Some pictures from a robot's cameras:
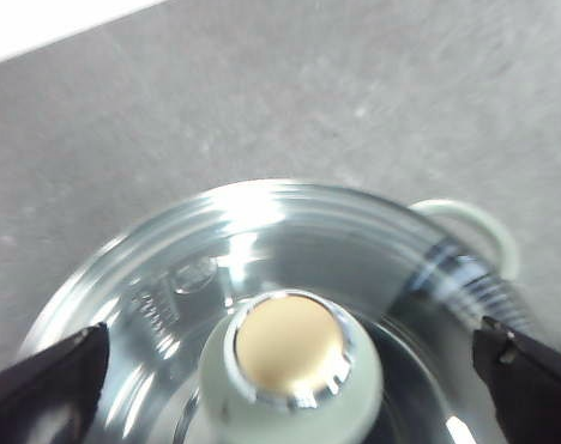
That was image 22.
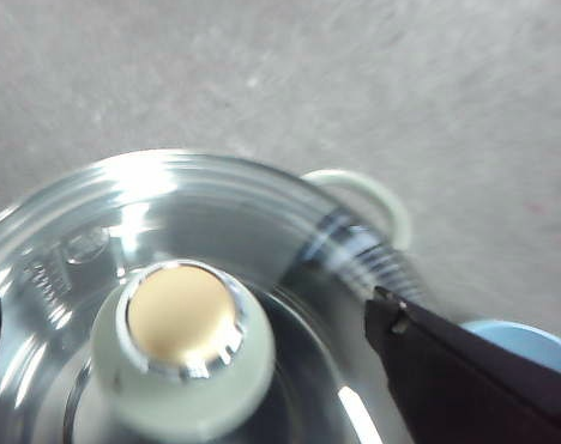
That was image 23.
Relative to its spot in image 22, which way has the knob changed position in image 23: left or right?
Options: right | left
left
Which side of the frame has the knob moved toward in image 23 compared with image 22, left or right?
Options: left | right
left
